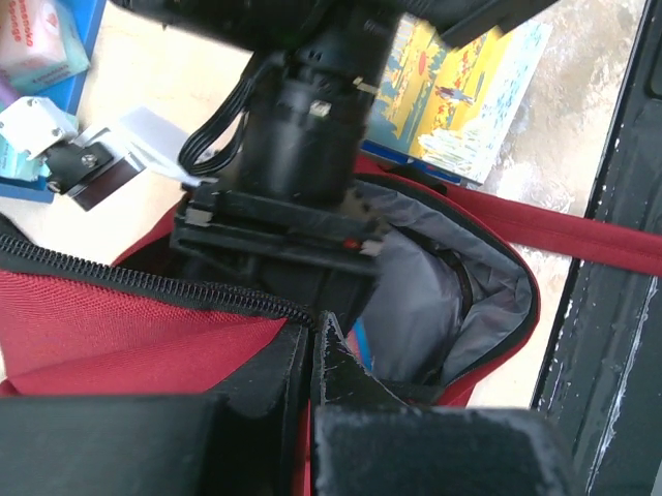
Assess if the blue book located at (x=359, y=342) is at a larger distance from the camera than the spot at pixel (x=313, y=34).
Yep
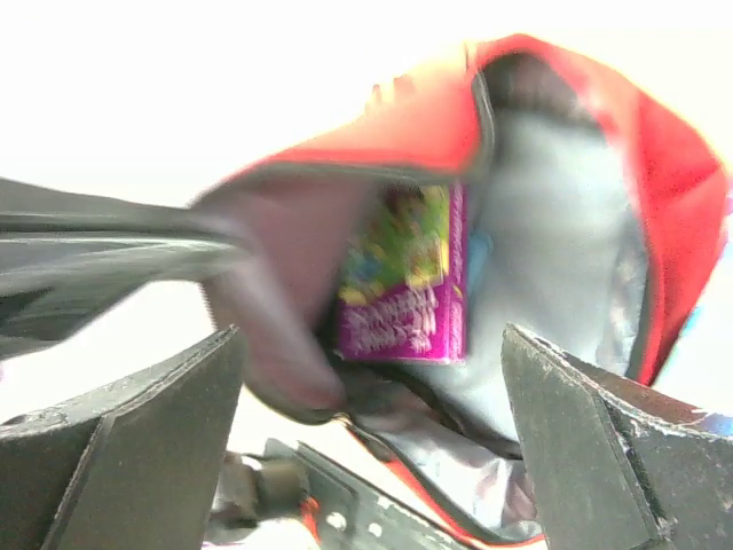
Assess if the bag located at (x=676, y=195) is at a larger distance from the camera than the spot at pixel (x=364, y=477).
Nope
